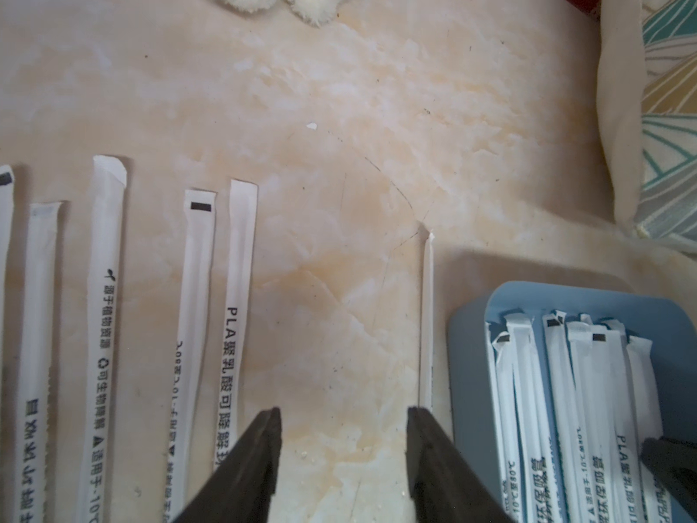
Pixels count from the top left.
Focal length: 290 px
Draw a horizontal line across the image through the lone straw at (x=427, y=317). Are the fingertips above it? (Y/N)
N.
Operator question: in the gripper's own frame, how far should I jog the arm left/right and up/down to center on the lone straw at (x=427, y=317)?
In the gripper's own frame, pointing the fingers straight at the lone straw at (x=427, y=317) calls for a shift of 5.5 centimeters to the right and 2.9 centimeters down.
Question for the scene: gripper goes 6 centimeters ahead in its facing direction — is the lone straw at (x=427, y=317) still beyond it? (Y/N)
Y
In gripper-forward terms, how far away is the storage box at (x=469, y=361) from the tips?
It's 6.0 centimeters.
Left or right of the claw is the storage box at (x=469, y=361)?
Right, judging by the image.
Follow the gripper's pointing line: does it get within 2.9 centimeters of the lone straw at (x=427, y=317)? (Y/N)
N
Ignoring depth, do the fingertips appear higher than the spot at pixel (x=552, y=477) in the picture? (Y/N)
Y.
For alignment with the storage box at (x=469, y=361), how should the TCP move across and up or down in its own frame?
Shift 7.2 centimeters to the right and 3.5 centimeters down.
